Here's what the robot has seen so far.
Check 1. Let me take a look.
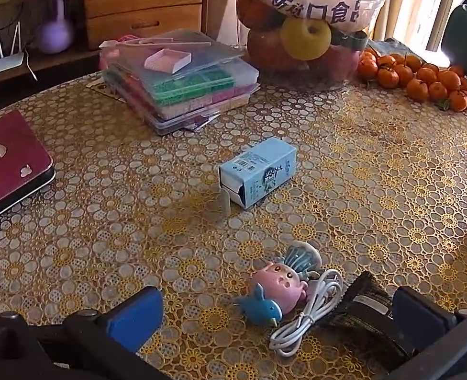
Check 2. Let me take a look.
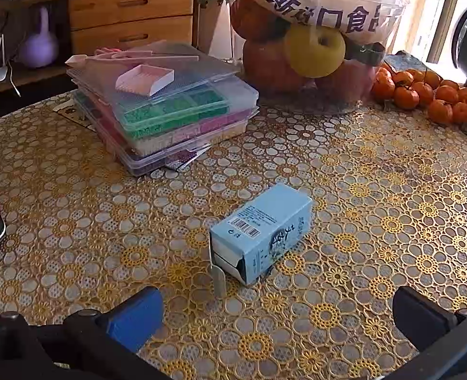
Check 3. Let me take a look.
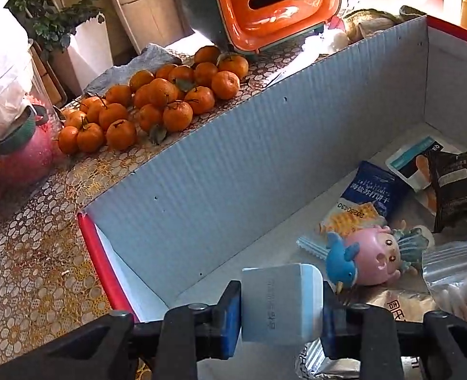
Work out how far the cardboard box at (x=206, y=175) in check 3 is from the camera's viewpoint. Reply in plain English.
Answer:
Maybe 8.1 inches.
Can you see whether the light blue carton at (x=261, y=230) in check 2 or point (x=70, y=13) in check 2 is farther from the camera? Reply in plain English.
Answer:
It would be point (x=70, y=13) in check 2.
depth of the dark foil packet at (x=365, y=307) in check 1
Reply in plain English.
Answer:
8.4 inches, roughly.
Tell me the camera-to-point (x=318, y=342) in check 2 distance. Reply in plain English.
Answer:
The camera is 7.7 inches from point (x=318, y=342) in check 2.
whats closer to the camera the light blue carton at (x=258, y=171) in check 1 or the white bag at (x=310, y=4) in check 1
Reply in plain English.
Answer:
The light blue carton is in front.
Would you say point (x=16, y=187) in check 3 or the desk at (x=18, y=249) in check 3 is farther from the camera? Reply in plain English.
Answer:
Point (x=16, y=187) in check 3 lies farther out.
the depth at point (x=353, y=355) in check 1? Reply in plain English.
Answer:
8.5 inches.
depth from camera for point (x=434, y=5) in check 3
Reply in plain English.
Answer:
Depth: 67.3 inches.
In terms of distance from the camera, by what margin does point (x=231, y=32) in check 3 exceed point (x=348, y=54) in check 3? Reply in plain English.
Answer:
Close to 7.6 inches.
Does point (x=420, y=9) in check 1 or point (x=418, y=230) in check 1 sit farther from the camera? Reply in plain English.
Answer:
Point (x=420, y=9) in check 1 is further.
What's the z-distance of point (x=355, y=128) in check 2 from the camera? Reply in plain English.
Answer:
15.2 inches.
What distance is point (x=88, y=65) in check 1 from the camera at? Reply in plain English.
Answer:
Close to 54.0 inches.
